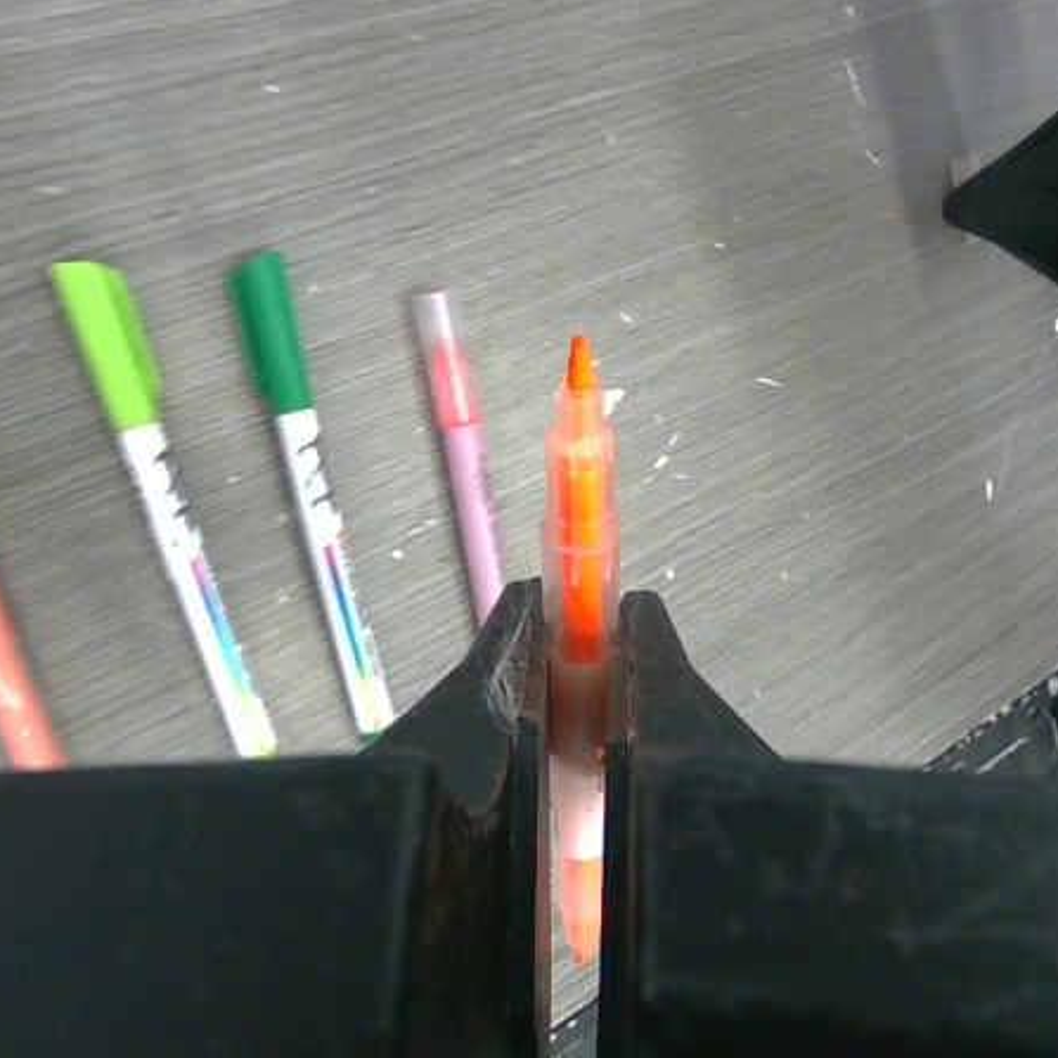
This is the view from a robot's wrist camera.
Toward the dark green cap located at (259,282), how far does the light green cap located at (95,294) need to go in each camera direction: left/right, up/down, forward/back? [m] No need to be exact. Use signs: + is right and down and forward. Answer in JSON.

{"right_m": 0.03, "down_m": -0.01, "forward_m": 0.02}

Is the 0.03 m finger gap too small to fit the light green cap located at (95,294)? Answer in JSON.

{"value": false}

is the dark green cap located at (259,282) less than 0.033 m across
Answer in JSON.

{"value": true}

